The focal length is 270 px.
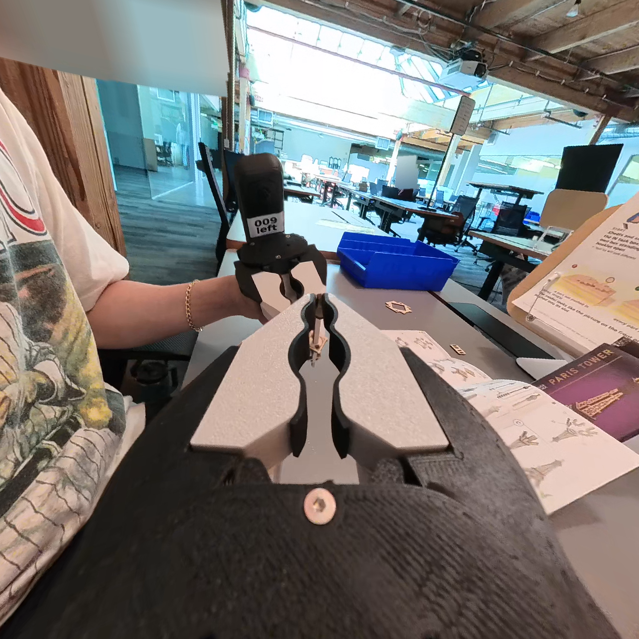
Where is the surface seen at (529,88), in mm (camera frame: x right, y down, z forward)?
(3645, -4008, 4649)

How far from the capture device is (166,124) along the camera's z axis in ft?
15.29

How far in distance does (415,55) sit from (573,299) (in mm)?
5963

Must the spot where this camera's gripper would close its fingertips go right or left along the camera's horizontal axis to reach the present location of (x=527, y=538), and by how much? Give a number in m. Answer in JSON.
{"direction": "right", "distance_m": 0.038}

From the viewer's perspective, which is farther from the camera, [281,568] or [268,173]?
[268,173]

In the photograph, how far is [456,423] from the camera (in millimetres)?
69

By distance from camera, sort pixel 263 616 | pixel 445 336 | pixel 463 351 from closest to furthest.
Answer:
1. pixel 263 616
2. pixel 463 351
3. pixel 445 336

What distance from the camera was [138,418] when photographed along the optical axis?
342mm

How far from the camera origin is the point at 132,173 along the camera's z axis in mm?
4794

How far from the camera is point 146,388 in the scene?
2.756ft

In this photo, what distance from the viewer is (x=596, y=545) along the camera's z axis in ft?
0.81

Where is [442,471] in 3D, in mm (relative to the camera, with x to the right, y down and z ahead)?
(27, 33, 59)

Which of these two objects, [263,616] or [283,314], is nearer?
[263,616]

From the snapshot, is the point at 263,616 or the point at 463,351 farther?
the point at 463,351

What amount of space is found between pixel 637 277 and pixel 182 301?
0.62 metres

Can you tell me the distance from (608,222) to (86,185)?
1.06 meters

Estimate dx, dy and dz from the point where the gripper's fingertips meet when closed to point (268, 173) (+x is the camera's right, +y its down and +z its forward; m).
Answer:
(-0.045, -0.114, 0.083)

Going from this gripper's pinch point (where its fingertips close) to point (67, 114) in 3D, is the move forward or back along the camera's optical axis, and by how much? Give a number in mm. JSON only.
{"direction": "forward", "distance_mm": 422}

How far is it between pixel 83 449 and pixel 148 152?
234.41 inches

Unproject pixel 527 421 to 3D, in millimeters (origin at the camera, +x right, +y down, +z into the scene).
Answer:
(241, 118, 310)

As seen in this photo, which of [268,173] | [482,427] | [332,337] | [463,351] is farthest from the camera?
[463,351]

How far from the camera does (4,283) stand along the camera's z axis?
7.92 inches

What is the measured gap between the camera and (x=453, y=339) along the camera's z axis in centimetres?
55.2

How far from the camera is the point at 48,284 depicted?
0.822ft

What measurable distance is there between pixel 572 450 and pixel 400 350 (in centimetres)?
31.8

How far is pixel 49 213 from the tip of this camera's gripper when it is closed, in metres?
0.34
